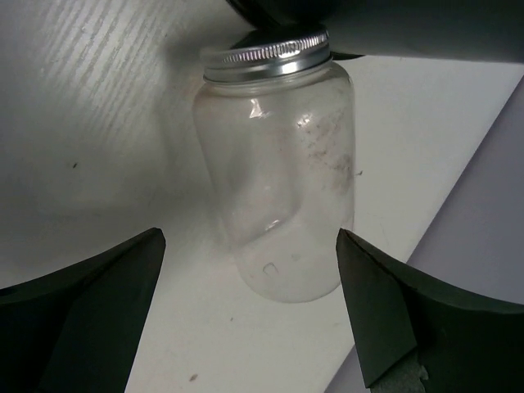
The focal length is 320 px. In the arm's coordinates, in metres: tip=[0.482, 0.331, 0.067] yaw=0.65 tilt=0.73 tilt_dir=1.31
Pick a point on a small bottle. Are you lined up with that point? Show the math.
Small bottle: pixel (273, 106)
Where the gripper would land, going straight down: (202, 197)
Offset right in the picture ≈ 0.008 m
Offset up in the picture ≈ 0.060 m
Picture right, in the arm's axes = (cos(yaw), sin(yaw)) = (cos(0.65), sin(0.65)) = (0.796, 0.605)
Picture up, in the arm's axes = (-sin(yaw), cos(yaw)) = (-0.605, 0.796)
Move = offset right · picture right + offset up · picture up = 0.008 · (0.796, 0.605) + 0.060 · (-0.605, 0.796) = (-0.030, 0.053) m
Goal = tip + move = (0.482, 0.331) + (-0.030, 0.053) = (0.452, 0.384) m
Distance to move = √((-0.030)² + 0.053²) = 0.061 m
Lined up (within 0.02 m)? 0.061 ≥ 0.02, so no
